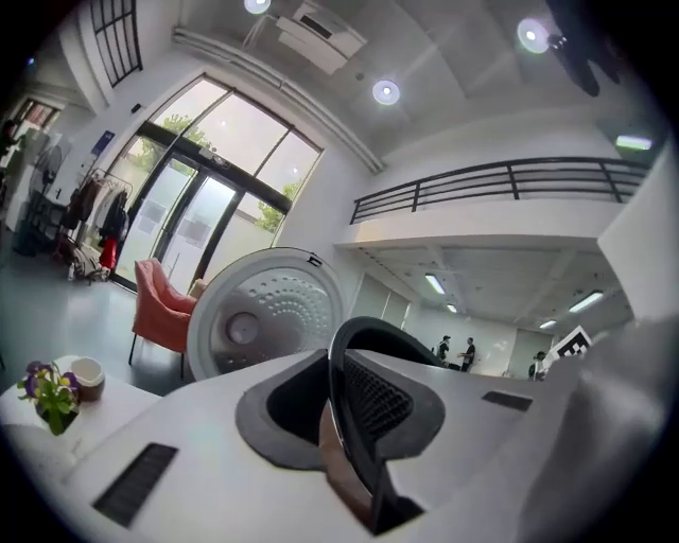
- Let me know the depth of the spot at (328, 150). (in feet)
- About 10.6 ft.
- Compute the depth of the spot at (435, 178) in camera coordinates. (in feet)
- About 7.3 ft.
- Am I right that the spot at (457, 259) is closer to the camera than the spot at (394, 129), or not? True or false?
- True.
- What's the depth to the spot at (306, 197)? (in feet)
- About 9.9 ft.
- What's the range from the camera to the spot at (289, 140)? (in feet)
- About 9.5 ft.
